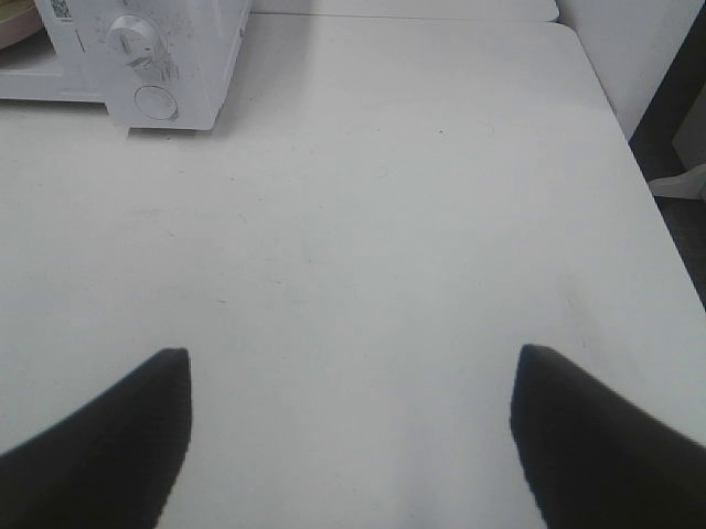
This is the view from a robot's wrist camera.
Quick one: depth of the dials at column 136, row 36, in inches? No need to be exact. That's 17 inches.
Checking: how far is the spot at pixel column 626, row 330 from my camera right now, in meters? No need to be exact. 0.40 meters or so.
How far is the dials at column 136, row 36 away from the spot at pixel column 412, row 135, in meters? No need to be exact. 0.25 meters or so.
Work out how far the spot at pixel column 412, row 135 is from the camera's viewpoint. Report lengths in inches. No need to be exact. About 21 inches from the camera.
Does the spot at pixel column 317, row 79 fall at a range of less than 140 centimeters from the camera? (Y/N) Y.
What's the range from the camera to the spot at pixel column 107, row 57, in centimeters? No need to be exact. Close to 45 centimeters.
